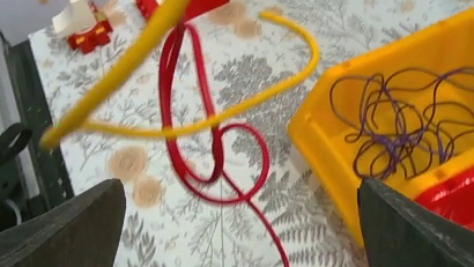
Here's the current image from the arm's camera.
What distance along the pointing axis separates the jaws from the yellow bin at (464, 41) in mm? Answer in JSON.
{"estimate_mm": 217}
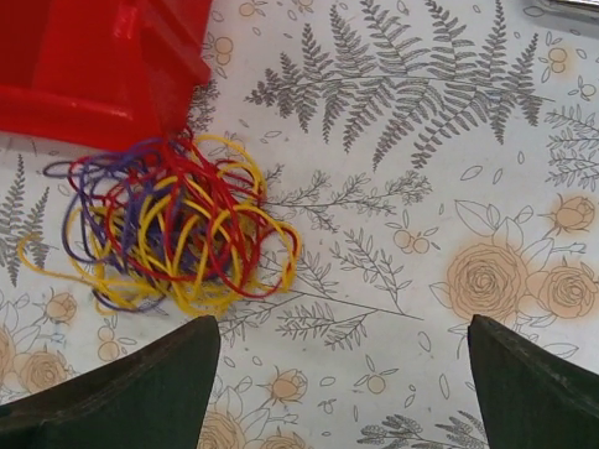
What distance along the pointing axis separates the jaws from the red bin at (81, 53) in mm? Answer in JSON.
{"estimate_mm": 195}
